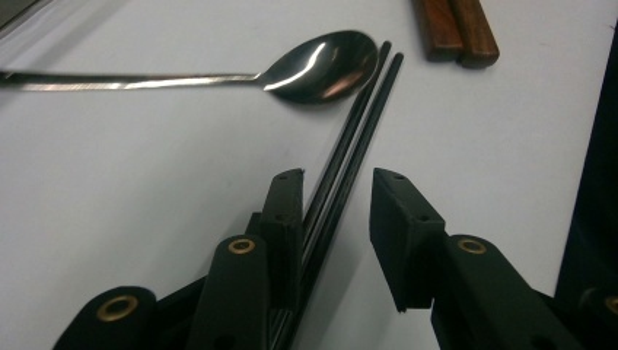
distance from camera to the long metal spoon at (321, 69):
13.6 cm
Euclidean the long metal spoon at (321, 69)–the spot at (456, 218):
8.3 cm
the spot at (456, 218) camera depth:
12.5 cm
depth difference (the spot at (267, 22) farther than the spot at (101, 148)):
3.1 cm
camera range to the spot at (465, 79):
15.3 cm
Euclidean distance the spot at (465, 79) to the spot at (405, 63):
3.0 cm
